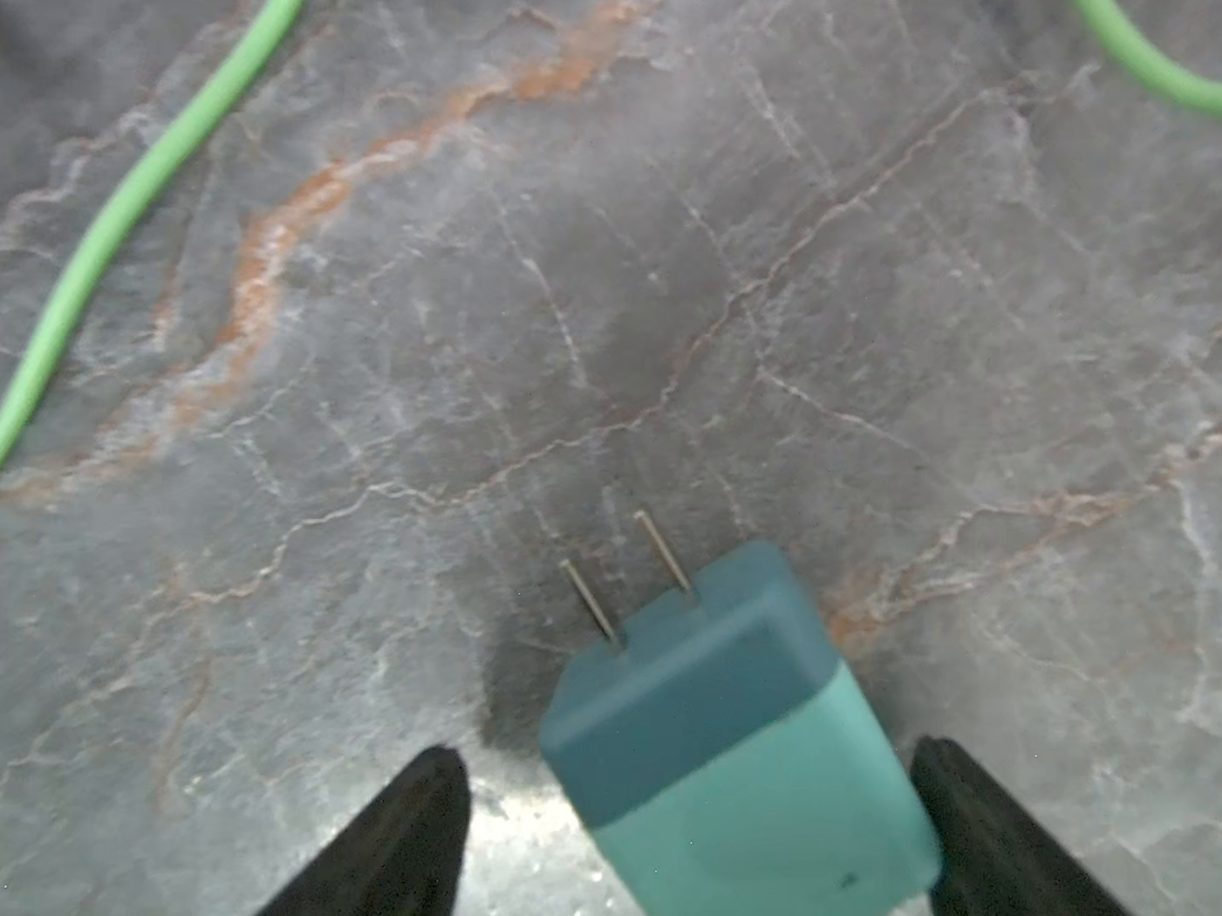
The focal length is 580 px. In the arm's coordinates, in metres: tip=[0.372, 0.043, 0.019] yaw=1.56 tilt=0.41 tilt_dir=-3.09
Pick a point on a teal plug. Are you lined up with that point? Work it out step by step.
Teal plug: pixel (739, 769)
Spot straight below the gripper: (680, 769)
Gap right in the image ~ 0.008 m
Gap up in the image ~ 0.012 m
Image right, in the arm's axes = (cos(yaw), sin(yaw)) = (cos(1.56), sin(1.56)) = (0.011, 1.000)
Image up, in the arm's axes = (-sin(yaw), cos(yaw)) = (-1.000, 0.011)
Move = gap right * image right + gap up * image up = 0.008 * (0.011, 1.000) + 0.012 * (-1.000, 0.011) = (-0.012, 0.008) m
Target = tip + move = (0.372, 0.043) + (-0.012, 0.008) = (0.360, 0.051) m
Length of the move = sqrt((-0.012)**2 + 0.008**2) = 0.014 m
Lined up (within 0.02 m)? 0.014 < 0.02, so yes
